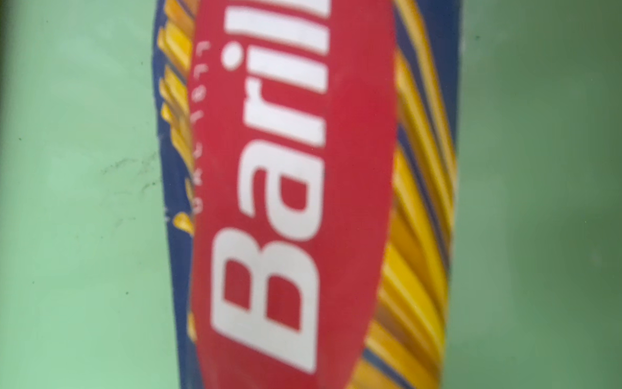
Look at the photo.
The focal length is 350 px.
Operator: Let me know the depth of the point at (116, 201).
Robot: 0.13 meters
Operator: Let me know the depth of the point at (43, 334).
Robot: 0.12 meters
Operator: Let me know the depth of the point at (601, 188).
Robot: 0.11 meters
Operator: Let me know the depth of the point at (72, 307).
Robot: 0.12 meters
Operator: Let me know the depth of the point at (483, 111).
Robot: 0.12 meters
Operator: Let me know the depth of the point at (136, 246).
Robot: 0.12 meters
